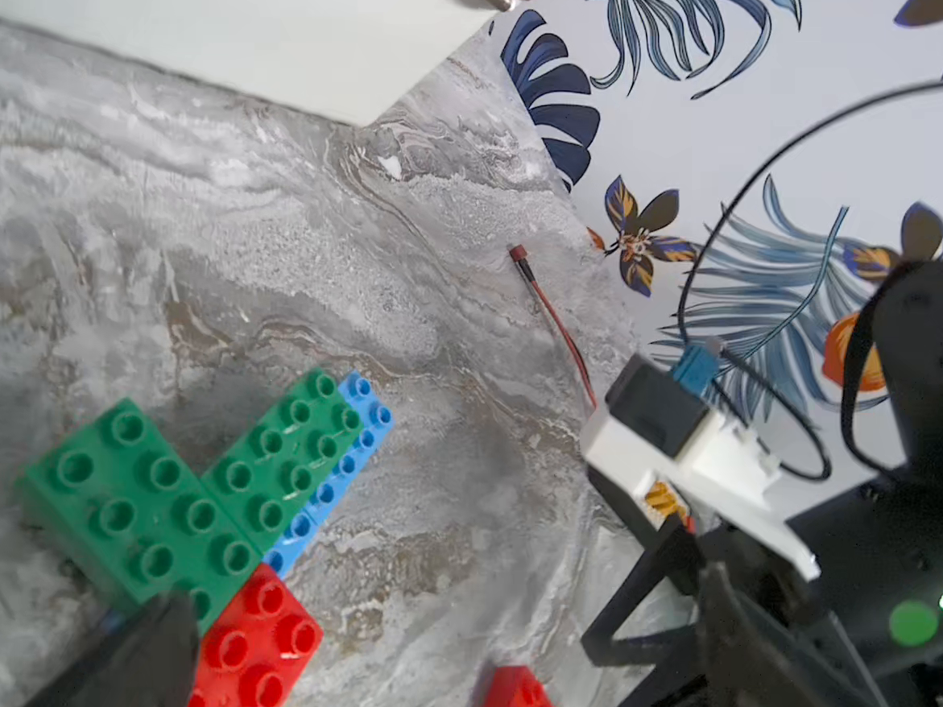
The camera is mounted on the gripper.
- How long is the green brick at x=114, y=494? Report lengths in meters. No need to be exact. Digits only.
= 0.06
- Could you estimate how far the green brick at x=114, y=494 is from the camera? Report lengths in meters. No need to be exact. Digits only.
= 0.15
